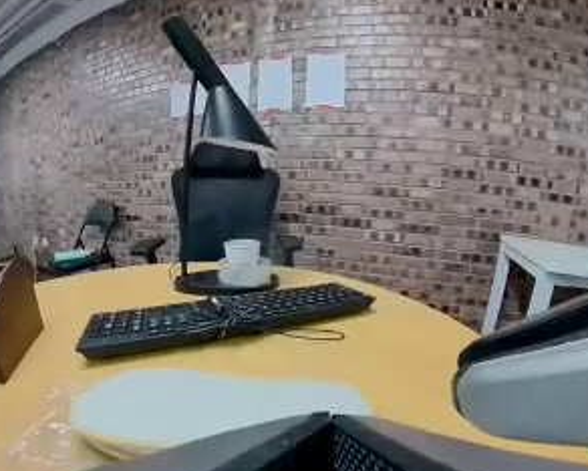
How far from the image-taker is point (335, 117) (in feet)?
5.264

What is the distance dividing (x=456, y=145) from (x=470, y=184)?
8.23 inches

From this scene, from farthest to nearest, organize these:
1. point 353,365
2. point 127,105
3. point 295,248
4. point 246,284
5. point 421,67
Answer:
1. point 127,105
2. point 421,67
3. point 295,248
4. point 246,284
5. point 353,365

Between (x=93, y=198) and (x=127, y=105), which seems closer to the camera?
(x=127, y=105)

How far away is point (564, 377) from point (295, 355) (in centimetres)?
34.3

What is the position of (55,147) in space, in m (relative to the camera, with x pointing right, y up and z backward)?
(-2.251, 0.865, -2.514)

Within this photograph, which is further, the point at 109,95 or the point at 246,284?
the point at 109,95

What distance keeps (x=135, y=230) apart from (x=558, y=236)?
2778 mm

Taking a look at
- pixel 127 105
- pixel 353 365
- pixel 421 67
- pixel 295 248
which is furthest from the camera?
pixel 127 105

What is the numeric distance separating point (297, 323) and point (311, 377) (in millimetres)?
126

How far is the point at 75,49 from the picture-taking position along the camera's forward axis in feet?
7.410

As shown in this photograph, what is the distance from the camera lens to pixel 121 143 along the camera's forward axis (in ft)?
7.148

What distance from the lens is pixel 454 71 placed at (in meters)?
1.345

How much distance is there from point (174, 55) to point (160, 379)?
223.7 cm

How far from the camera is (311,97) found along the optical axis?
1634 mm

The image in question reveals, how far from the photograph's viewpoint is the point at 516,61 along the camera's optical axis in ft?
3.993

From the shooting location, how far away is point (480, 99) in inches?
52.05

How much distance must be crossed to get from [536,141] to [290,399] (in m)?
1.699

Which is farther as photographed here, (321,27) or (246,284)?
(321,27)

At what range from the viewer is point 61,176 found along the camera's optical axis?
2525 mm

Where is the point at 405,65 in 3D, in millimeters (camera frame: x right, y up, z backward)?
(555, 895, -1427)

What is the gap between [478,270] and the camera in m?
1.449

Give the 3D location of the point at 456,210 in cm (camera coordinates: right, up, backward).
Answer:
(83.4, 14.5, -145.1)
